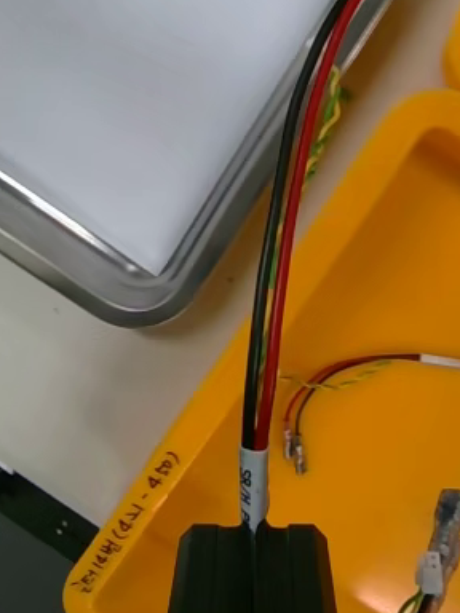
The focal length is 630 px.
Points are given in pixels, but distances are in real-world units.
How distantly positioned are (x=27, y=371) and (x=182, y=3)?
0.720ft

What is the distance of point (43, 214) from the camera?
335 mm

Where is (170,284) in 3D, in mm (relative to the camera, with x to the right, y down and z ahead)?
(-30, -11, 318)

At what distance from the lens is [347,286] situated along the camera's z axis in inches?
12.64

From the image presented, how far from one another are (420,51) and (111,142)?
16.0cm

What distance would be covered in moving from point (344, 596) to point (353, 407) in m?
0.115

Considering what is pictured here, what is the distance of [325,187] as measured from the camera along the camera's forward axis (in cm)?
31.0

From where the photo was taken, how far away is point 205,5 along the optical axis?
29.3cm

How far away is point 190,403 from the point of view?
286mm

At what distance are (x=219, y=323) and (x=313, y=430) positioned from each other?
3.01 inches

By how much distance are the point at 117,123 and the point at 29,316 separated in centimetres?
12.1

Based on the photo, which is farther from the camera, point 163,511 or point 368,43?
point 163,511

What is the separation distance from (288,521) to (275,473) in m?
0.031

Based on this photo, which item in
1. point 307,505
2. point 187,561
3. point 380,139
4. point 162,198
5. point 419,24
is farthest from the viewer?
point 307,505

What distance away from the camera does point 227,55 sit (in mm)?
298

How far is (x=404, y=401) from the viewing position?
0.332 m

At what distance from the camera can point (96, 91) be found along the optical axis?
31.4cm

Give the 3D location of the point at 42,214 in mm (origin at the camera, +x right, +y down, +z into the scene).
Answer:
(-99, -49, 335)

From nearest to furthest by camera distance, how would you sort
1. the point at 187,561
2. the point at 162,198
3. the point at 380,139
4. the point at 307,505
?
the point at 187,561 < the point at 380,139 < the point at 162,198 < the point at 307,505

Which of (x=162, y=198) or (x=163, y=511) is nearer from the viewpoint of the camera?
(x=162, y=198)

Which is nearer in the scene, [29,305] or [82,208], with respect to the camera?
[82,208]

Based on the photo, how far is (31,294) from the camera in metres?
0.357

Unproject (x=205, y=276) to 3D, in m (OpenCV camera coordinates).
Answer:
(-0.012, -0.015, 0.307)
